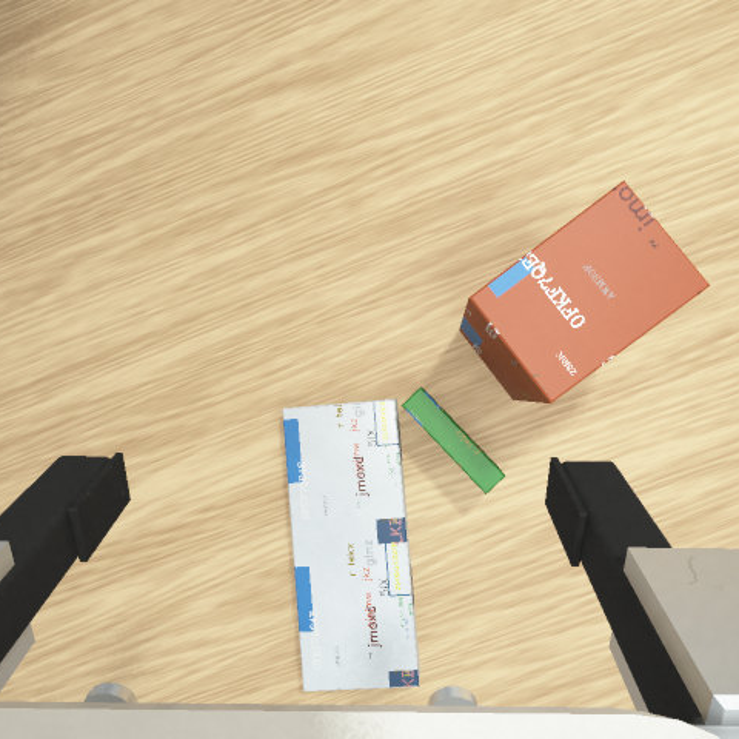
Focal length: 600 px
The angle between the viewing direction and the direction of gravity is 7°.
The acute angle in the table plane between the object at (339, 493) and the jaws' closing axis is 85°.
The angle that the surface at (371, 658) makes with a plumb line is 90°.
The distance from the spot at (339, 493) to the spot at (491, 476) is 3 inches.
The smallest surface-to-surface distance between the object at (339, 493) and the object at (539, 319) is 2 inches.
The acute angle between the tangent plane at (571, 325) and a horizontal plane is 0°.
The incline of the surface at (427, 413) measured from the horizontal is 0°.
